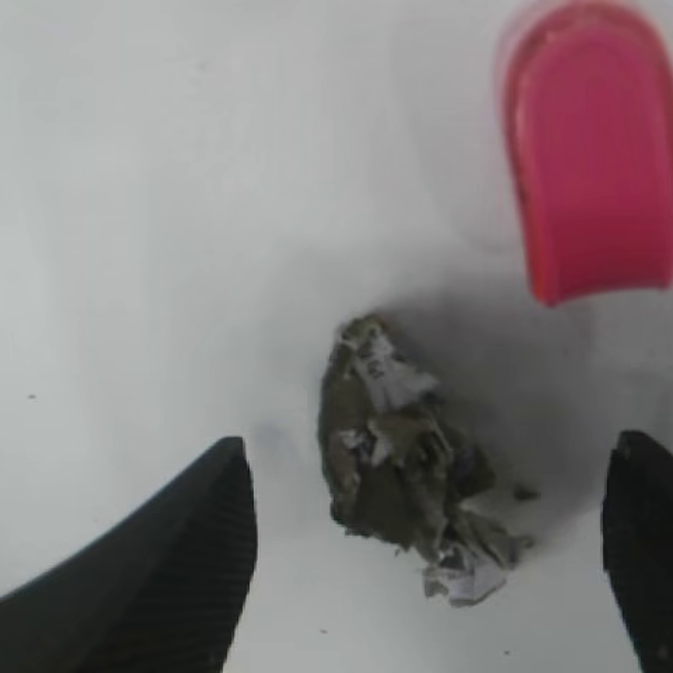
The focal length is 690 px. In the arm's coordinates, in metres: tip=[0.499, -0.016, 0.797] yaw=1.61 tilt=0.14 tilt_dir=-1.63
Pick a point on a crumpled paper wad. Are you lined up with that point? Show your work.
Crumpled paper wad: pixel (400, 456)
Spot straight below the gripper: (424, 454)
Offset right in the picture: about -0.003 m
Offset up in the picture: about 0.006 m
Picture right, in the arm's axes = (cos(yaw), sin(yaw)) = (cos(1.61), sin(1.61)) = (-0.039, 0.999)
Picture up, in the arm's axes = (-sin(yaw), cos(yaw)) = (-0.999, -0.039)
Move = offset right * picture right + offset up * picture up = -0.003 * (-0.039, 0.999) + 0.006 * (-0.999, -0.039) = (-0.006, -0.003) m
Goal = tip + move = (0.499, -0.016) + (-0.006, -0.003) = (0.493, -0.019) m
Length of the move = sqrt((-0.006)^2 + (-0.003)^2) = 0.007 m
Lined up (within 0.02 m)? 0.007 < 0.02, so yes
